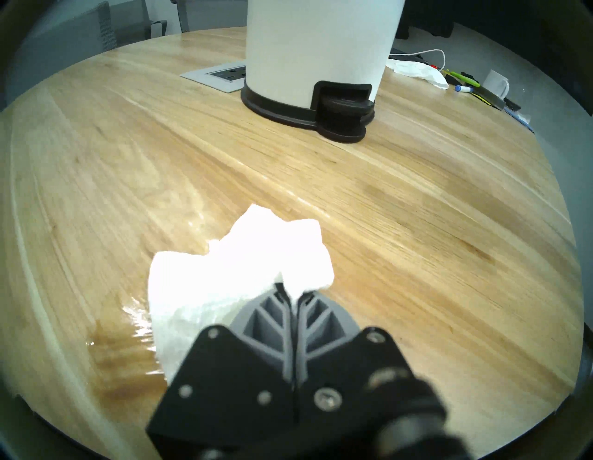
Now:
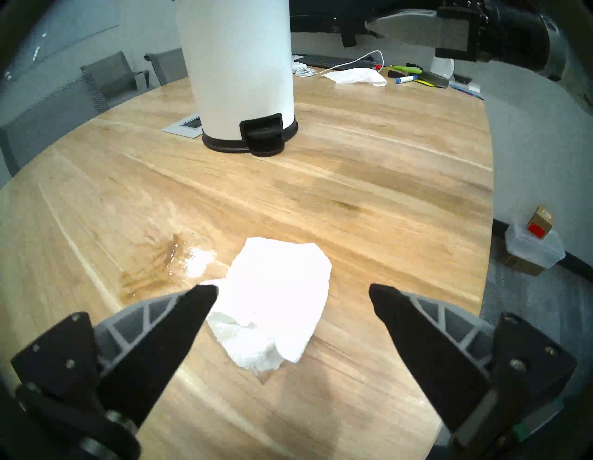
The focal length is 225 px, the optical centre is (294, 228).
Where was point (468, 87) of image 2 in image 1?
[518, 116]
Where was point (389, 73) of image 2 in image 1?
[447, 78]
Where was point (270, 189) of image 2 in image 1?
[361, 198]
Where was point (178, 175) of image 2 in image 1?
[204, 141]
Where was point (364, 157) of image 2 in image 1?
[468, 175]
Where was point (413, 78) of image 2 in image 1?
[470, 90]
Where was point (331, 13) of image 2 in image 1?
out of view
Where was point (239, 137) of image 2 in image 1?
[306, 104]
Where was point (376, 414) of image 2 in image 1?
out of view
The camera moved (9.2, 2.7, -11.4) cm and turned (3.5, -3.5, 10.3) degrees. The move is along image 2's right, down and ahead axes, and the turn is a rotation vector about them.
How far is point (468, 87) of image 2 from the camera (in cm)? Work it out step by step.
Match in image 1: (518, 116)
Lens distortion: too large to triangulate
Estimated depth: about 68.5 cm
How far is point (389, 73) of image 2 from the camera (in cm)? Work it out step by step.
Match in image 1: (447, 78)
Lens distortion: too large to triangulate
Estimated depth: about 72.5 cm
